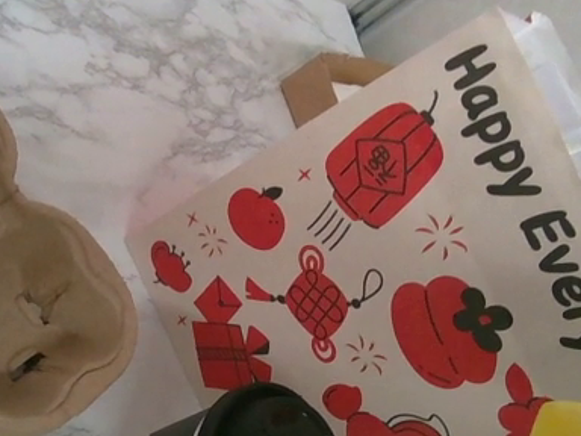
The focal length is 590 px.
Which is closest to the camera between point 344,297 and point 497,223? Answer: point 497,223
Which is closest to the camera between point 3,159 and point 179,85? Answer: point 3,159
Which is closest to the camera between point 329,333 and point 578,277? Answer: point 578,277
